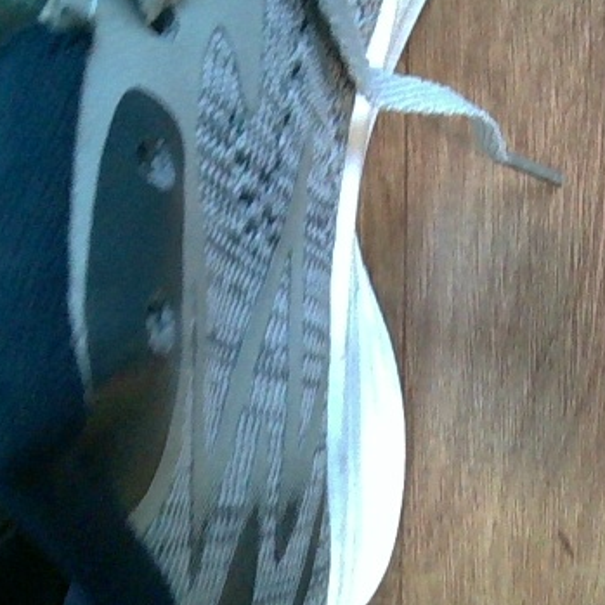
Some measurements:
how much left or right till im lined up with the sneaker near (137, 221)
I need it in m. Just the number. Use signs: + is right. -> -0.023
